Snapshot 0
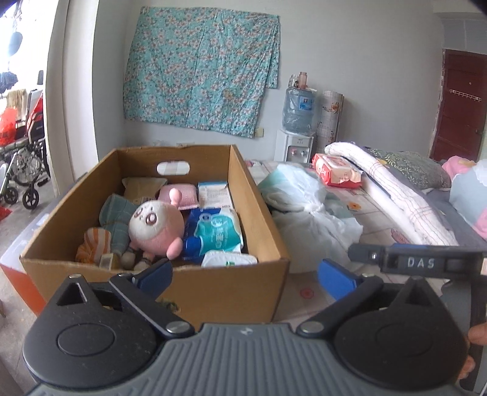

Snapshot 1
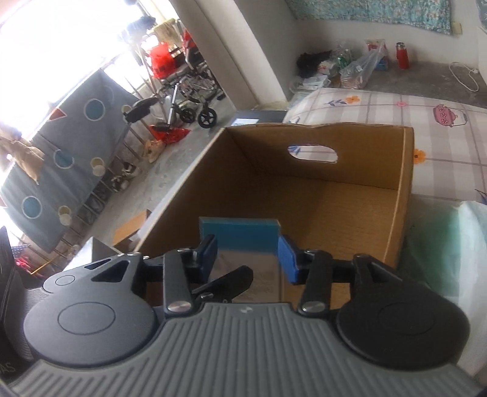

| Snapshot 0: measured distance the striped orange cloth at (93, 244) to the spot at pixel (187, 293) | 7.2 inches |
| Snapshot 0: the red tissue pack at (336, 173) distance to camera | 24.9 inches |
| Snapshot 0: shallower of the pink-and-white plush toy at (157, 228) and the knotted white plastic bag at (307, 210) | the pink-and-white plush toy |
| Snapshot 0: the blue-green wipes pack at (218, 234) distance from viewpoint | 12.9 inches |
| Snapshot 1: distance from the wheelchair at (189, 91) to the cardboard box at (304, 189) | 62.5 inches |
